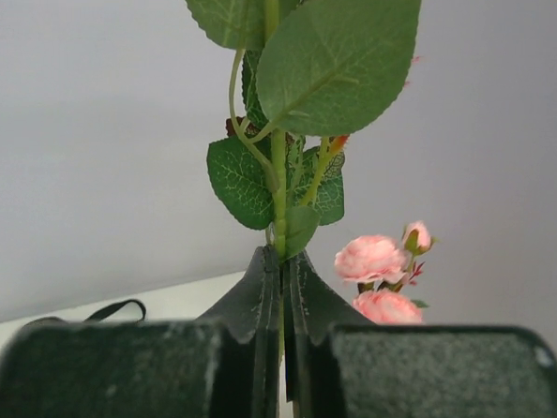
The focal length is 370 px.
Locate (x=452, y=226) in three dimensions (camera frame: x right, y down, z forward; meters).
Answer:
(0.220, 0.022, 0.455)

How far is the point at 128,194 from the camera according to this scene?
2.222 feet

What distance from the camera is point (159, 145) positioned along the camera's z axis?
2.128ft

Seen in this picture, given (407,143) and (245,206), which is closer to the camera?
(245,206)

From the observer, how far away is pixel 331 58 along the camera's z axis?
87mm

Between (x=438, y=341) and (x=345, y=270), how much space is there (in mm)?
333

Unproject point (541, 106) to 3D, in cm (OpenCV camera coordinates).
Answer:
(26.9, -10.5, 36.6)

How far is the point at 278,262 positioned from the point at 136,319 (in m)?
0.725

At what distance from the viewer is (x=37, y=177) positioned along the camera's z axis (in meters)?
0.596

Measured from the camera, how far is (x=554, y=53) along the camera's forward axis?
1.159 feet

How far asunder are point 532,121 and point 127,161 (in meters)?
0.593

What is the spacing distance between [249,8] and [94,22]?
532 mm

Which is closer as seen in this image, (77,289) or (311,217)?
(311,217)

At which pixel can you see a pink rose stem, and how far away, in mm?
(278, 168), 113 mm

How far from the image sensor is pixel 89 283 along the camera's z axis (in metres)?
0.753

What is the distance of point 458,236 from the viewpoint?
45.0 cm

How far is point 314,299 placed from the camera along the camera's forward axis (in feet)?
0.292

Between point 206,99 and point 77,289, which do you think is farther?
point 77,289
